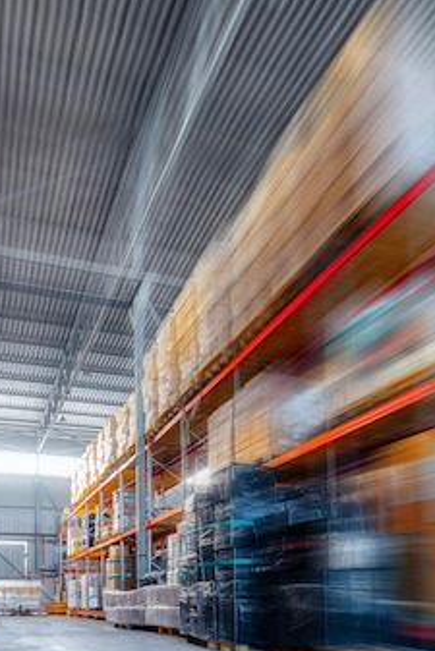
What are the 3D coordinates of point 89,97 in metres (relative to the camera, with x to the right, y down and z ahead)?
(-1.24, -2.21, 7.66)

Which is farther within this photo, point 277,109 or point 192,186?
point 192,186

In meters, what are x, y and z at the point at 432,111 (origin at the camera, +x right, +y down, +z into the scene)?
(1.14, -1.14, 4.15)

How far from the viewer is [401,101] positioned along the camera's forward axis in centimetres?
405

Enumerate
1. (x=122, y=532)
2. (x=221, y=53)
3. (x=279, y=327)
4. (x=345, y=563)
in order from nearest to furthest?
(x=345, y=563), (x=279, y=327), (x=221, y=53), (x=122, y=532)

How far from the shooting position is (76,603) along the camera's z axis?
56.5 feet

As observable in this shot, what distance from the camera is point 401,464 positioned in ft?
17.9

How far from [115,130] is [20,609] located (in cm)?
1571

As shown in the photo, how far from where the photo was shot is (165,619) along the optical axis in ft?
27.2

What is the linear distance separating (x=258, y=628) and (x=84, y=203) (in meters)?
6.01

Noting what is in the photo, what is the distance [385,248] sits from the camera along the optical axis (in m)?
4.45

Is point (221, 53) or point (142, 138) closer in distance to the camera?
point (221, 53)

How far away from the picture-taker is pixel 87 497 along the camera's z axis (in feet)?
51.4

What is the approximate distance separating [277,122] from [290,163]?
2843 millimetres

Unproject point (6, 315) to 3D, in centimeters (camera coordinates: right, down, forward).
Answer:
(-367, -19, 1422)

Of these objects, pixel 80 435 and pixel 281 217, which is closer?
pixel 281 217

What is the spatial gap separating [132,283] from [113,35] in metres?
6.08

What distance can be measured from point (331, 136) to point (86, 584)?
1330cm

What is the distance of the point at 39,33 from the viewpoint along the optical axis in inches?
265

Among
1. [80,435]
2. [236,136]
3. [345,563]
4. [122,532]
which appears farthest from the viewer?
[80,435]

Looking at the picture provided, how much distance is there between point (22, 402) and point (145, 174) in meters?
12.1

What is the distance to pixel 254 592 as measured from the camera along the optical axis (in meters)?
5.37

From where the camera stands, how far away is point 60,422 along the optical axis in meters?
21.2
